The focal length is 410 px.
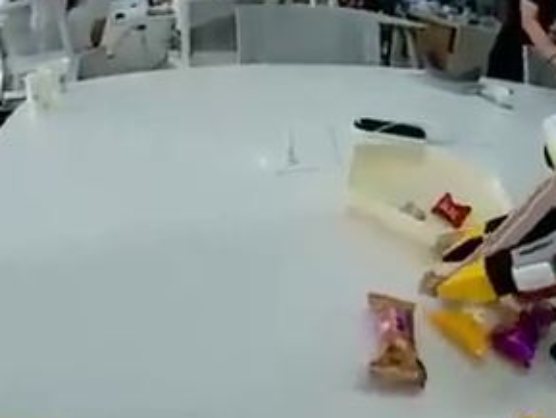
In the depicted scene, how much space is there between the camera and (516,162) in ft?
2.011

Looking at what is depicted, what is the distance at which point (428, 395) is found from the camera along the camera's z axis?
247 millimetres

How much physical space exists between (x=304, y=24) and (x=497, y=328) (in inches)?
40.88

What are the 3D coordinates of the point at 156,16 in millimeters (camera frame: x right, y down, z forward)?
(-808, -1300, 2431)

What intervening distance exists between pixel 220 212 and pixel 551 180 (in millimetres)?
317

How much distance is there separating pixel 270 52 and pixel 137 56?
5.331 ft

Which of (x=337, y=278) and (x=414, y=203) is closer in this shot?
(x=337, y=278)

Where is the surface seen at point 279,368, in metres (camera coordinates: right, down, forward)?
(0.001, 0.110, 0.266)

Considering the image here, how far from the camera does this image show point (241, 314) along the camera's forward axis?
1.008 feet

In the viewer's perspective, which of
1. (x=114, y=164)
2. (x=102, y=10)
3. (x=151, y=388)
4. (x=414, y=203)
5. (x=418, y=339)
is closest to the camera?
(x=151, y=388)

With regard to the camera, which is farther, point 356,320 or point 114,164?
point 114,164

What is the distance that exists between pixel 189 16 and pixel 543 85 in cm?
160.6

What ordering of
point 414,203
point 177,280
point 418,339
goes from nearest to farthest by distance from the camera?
point 418,339 < point 177,280 < point 414,203

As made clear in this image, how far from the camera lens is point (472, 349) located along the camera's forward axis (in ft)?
0.906

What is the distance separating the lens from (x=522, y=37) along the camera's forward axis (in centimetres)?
136.0

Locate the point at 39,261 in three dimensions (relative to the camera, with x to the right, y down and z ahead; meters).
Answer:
(-0.232, 0.047, 0.345)

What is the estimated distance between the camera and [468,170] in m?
0.502

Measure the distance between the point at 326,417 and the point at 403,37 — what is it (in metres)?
4.551

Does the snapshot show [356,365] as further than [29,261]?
No

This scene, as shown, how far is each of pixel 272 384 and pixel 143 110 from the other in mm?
593

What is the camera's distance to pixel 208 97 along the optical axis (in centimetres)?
77.4

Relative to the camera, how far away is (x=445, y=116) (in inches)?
30.68

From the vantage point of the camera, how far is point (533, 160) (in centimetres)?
63.6
